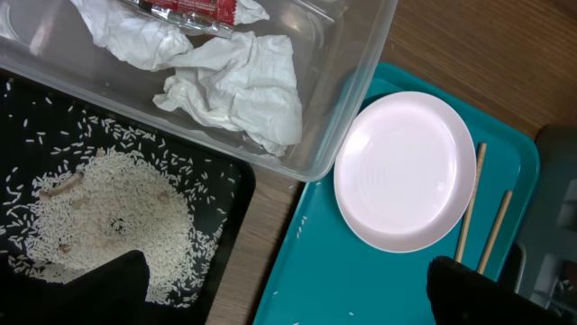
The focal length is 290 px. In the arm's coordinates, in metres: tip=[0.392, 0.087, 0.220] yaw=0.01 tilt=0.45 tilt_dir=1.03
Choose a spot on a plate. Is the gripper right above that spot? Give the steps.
Plate: at (406, 163)
Where the gripper would land: (237, 179)
Offset right in the picture ~ 0.202 m
Offset up in the picture ~ 0.014 m
Picture right, in the arm's axes = (cos(yaw), sin(yaw)) = (cos(0.01), sin(0.01)) = (1.000, 0.010)
Picture up, in the arm's axes = (-sin(yaw), cos(yaw)) = (-0.010, 1.000)
Move = offset right * picture right + offset up * picture up = 0.202 * (1.000, 0.010) + 0.014 * (-0.010, 1.000) = (0.202, 0.016) m
Goal = tip + move = (0.392, 0.087) + (0.202, 0.016) = (0.594, 0.103) m
Distance to move = sqrt(0.202**2 + 0.016**2) = 0.203 m
Lined up (within 0.02 m)? 0.203 >= 0.02, so no
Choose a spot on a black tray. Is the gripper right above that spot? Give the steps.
Black tray: at (24, 104)
Where the gripper would land: (237, 179)
Offset right in the picture ~ -0.189 m
Offset up in the picture ~ 0.072 m
Picture right, in the arm's axes = (cos(yaw), sin(yaw)) = (cos(0.01), sin(0.01)) = (1.000, 0.010)
Picture up, in the arm's axes = (-sin(yaw), cos(yaw)) = (-0.010, 1.000)
Move = offset right * picture right + offset up * picture up = -0.189 * (1.000, 0.010) + 0.072 * (-0.010, 1.000) = (-0.190, 0.070) m
Goal = tip + move = (0.392, 0.087) + (-0.190, 0.070) = (0.202, 0.157) m
Distance to move = sqrt((-0.190)**2 + 0.070**2) = 0.202 m
Lined up (within 0.02 m)? 0.202 >= 0.02, so no
